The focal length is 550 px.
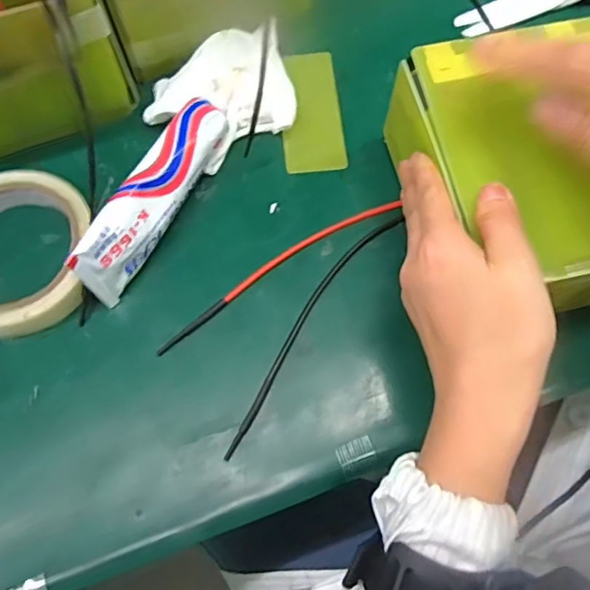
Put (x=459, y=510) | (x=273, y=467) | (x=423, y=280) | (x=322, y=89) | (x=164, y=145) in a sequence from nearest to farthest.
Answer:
(x=459, y=510) → (x=423, y=280) → (x=273, y=467) → (x=164, y=145) → (x=322, y=89)

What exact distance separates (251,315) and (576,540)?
0.906 feet

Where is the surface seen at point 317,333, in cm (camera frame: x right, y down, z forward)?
(1.3, 2.3, 32.3)

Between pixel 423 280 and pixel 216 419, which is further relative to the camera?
pixel 216 419

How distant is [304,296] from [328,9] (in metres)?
0.228

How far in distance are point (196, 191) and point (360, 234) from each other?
0.110 metres

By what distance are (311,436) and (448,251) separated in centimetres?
12.5

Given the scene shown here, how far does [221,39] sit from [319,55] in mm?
74

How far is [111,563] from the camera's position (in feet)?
0.910

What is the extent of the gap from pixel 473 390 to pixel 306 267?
138 millimetres

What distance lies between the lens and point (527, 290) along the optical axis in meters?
0.229

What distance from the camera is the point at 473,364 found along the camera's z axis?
0.761 ft

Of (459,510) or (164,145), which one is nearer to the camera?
(459,510)

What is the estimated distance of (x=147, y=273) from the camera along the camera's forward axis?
1.117 feet

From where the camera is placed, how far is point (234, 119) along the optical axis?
0.362m

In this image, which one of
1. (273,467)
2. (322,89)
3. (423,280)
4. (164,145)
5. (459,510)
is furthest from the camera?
(322,89)

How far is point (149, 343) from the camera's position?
324 mm

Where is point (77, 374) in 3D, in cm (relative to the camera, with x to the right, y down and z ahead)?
(-12.5, 4.6, 31.7)

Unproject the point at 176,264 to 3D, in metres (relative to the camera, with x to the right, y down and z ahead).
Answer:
(-0.074, -0.019, 0.343)

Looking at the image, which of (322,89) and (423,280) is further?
(322,89)

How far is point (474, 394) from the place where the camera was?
0.754 feet

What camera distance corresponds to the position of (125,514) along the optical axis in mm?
284

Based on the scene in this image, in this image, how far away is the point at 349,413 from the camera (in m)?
0.304
